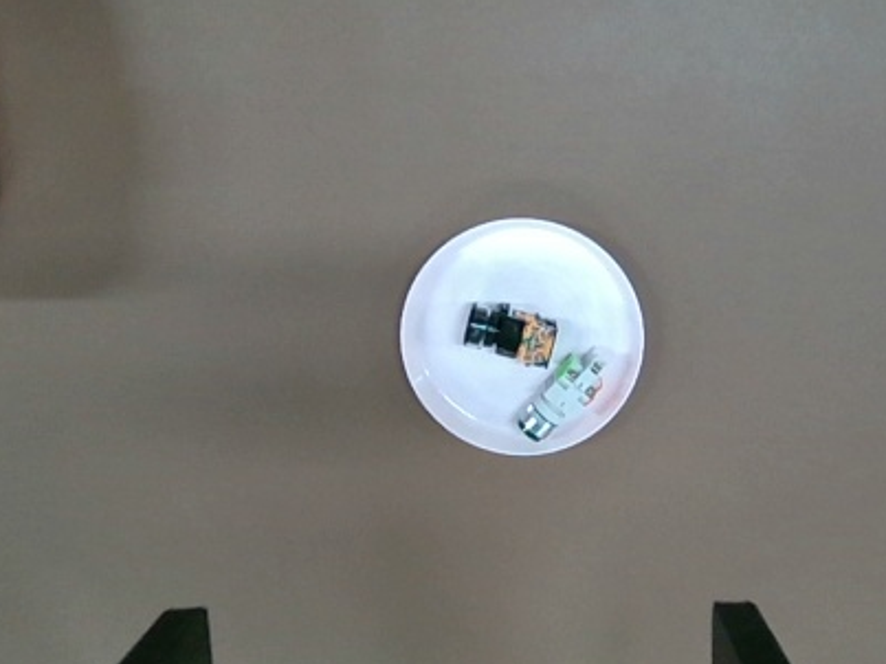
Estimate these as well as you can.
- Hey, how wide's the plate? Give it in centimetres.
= 18.4
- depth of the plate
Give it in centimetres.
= 64.3
